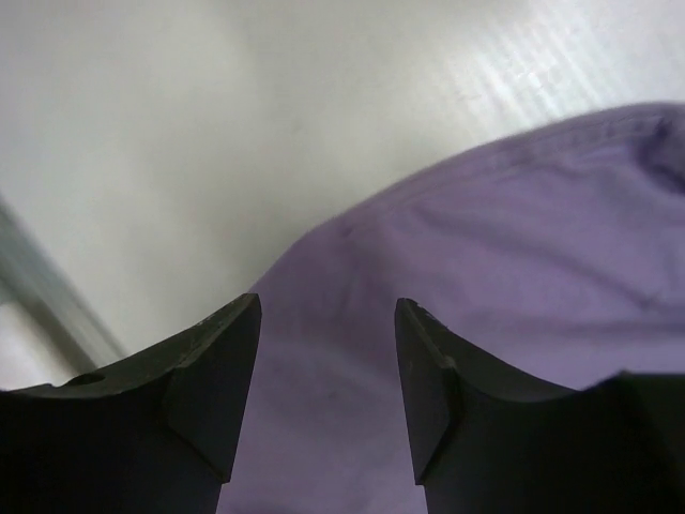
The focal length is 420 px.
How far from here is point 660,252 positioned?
0.507 feet

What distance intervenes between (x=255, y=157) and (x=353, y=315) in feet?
0.253

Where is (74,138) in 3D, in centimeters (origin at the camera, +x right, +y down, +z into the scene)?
(-11.8, -5.5, 18.2)

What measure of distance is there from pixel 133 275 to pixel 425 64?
0.509 ft

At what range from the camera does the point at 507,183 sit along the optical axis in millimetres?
158

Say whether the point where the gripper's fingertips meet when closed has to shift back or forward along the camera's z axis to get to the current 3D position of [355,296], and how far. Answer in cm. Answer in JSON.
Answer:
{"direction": "forward", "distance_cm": 2.8}

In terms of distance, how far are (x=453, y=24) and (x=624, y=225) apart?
9.7cm

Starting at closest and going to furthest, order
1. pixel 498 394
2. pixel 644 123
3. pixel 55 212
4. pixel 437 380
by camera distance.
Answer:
pixel 498 394
pixel 437 380
pixel 644 123
pixel 55 212

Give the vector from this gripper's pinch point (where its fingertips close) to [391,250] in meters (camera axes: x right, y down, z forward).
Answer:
(0.026, -0.022, 0.021)

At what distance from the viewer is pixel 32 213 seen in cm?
19.4

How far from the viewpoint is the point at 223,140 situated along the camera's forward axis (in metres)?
0.171

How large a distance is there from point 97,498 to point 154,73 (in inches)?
6.34

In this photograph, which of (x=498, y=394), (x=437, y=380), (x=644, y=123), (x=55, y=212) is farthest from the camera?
(x=55, y=212)

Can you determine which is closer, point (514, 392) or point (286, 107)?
point (514, 392)

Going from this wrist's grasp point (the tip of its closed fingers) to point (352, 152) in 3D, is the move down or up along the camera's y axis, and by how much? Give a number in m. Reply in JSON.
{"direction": "up", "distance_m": 0.060}

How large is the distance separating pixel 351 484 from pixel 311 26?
20.1 cm

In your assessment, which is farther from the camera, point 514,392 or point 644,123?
point 644,123

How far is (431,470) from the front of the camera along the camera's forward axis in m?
0.095

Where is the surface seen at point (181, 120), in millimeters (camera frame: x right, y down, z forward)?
(-67, -59, 172)

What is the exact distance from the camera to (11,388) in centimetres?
22.2

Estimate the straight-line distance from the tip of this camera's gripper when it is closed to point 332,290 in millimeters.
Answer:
30

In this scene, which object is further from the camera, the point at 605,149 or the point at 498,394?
the point at 605,149

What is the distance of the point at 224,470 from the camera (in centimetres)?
11.2

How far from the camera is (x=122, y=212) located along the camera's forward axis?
186 millimetres

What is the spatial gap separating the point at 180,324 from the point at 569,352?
0.170 meters

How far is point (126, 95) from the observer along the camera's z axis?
173 millimetres

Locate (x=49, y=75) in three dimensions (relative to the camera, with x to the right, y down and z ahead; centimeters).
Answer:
(-12.5, -8.0, 17.6)
